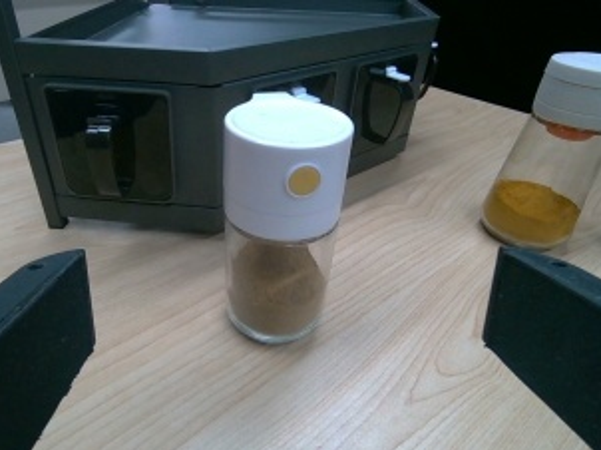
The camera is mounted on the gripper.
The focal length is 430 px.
Question: please estimate depth for the jar at [592, 86]
Options: 15 cm | 31 cm
Answer: 31 cm

Question: width of the lid at [287, 134]? Round it.
Answer: 6 cm.

Question: Measure the jar at [592, 86] to the lid at [287, 134], straight line.
Options: 25 cm | 36 cm
Answer: 25 cm

Question: The lid at [287, 134] is how far from the camera?
Options: 13 cm | 22 cm | 8 cm
Answer: 22 cm

